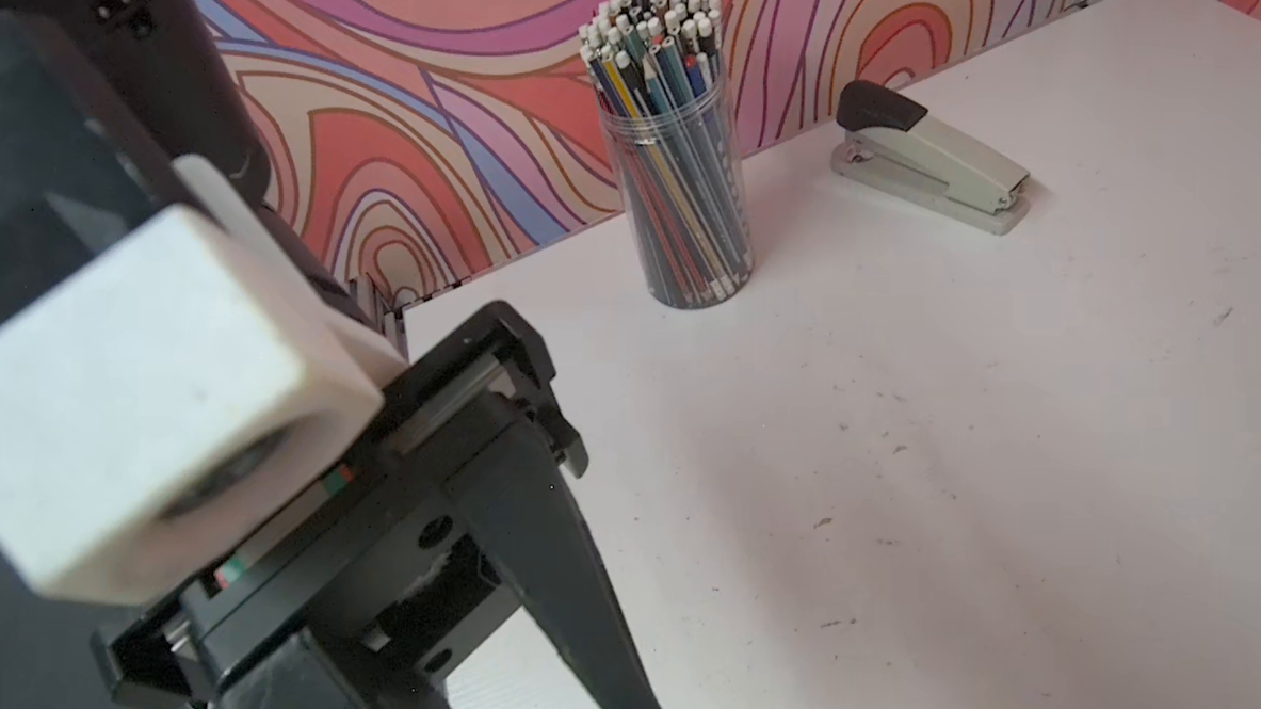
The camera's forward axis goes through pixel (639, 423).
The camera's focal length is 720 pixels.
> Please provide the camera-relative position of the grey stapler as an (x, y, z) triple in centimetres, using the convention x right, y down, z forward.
[20.7, -18.1, 51.7]
